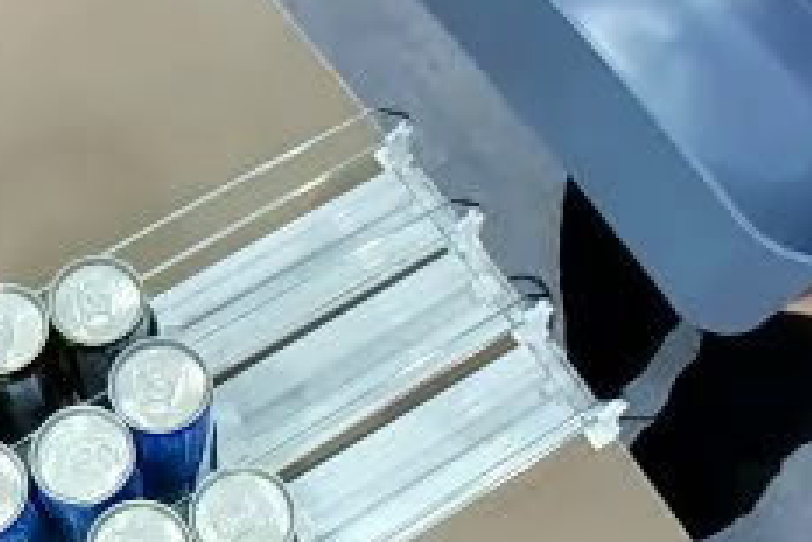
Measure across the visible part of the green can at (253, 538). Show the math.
Physical size ≈ 4.8 cm
Endpoints: (194, 538), (295, 538)
Size in the image = 295 − 194 = 101 px
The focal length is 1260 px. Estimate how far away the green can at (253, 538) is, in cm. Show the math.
Depth = focal length × physical size / size in the image = 1260 × 4.8 / 101 = 59.9 cm
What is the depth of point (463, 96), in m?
1.885
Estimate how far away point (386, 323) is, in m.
0.778
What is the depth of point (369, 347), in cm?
77.2
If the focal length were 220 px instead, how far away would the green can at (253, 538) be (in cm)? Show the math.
Depth = focal length × physical size / size in the image = 220 × 4.8 / 101 = 10.5 cm
